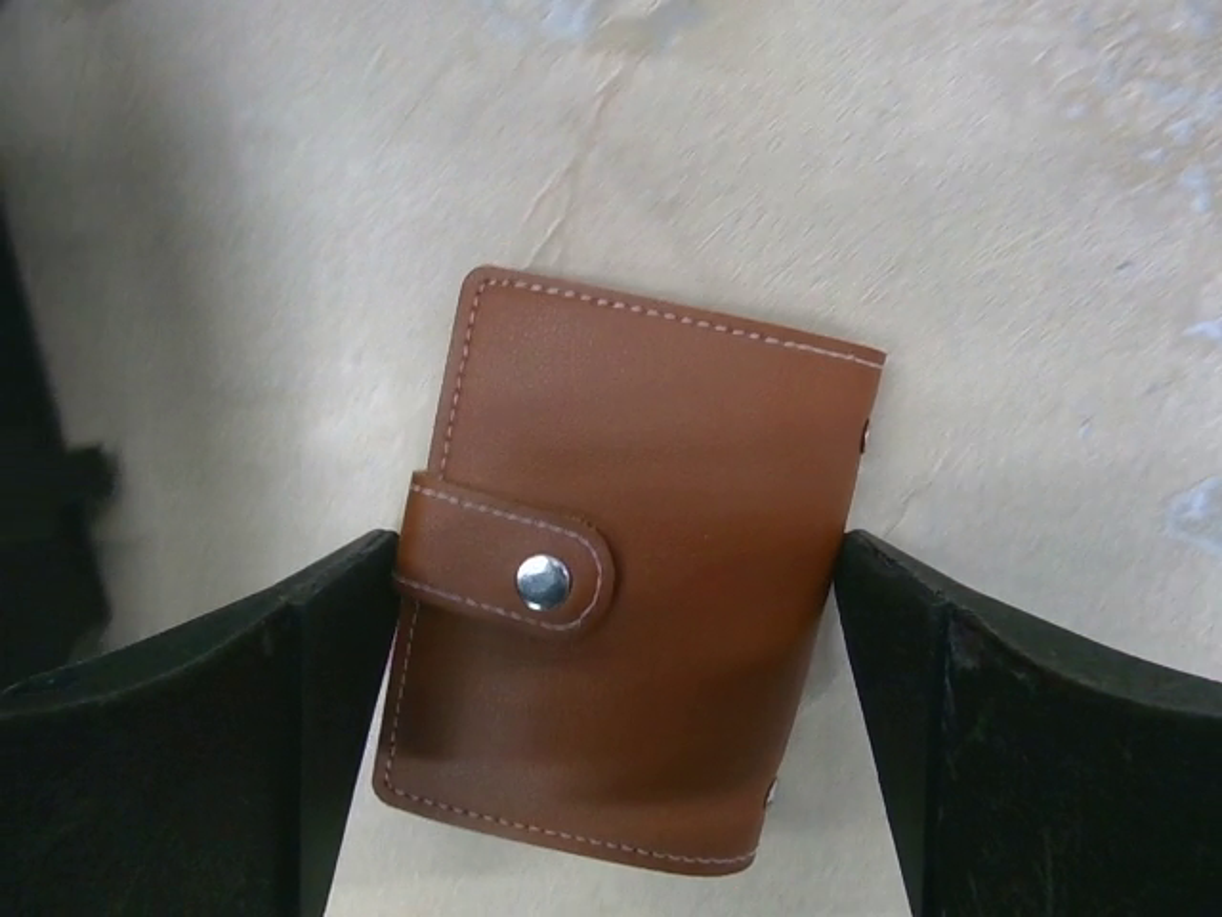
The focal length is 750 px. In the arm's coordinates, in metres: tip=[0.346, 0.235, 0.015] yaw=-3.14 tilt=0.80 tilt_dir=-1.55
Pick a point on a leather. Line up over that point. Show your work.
Leather: pixel (680, 434)
Spot straight below the gripper: (617, 548)
Error right in the image ≈ 0.011 m
Error up in the image ≈ 0.023 m
Image right, in the arm's axes = (cos(yaw), sin(yaw)) = (cos(-3.14), sin(-3.14)) = (-1.000, -0.002)
Image up, in the arm's axes = (-sin(yaw), cos(yaw)) = (0.002, -1.000)
Move = error right * image right + error up * image up = 0.011 * (-1.000, -0.002) + 0.023 * (0.002, -1.000) = (-0.011, -0.023) m
Goal = tip + move = (0.346, 0.235) + (-0.011, -0.023) = (0.335, 0.212) m
Length of the move = sqrt((-0.011)^2 + (-0.023)^2) = 0.025 m
Lined up already (within 0.02 m)? 0.025 >= 0.02, so no
